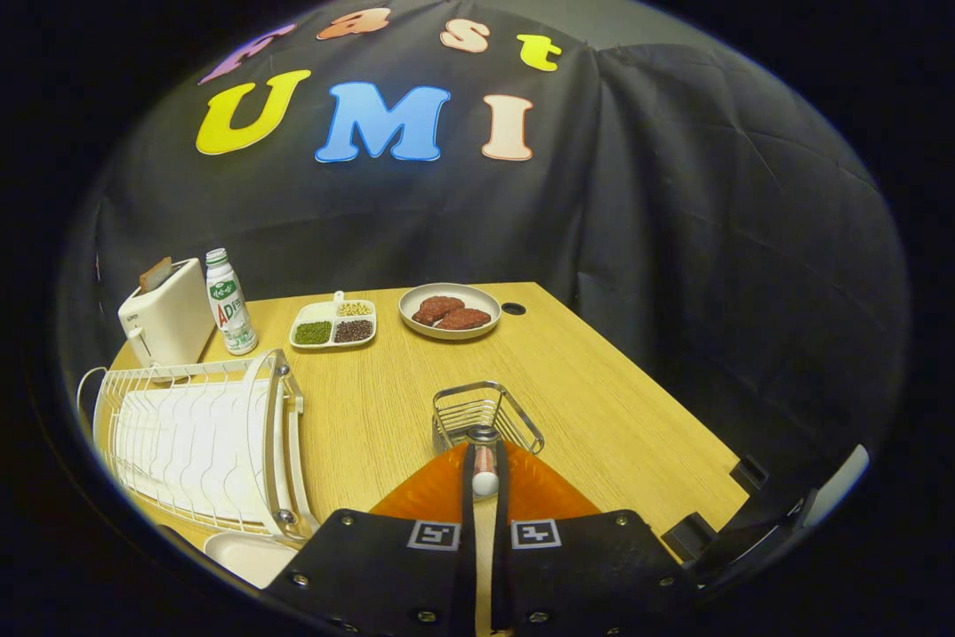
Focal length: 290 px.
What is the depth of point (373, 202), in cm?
67.2
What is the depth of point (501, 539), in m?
0.065
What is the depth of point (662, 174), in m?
0.666
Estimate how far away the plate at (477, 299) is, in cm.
56.6
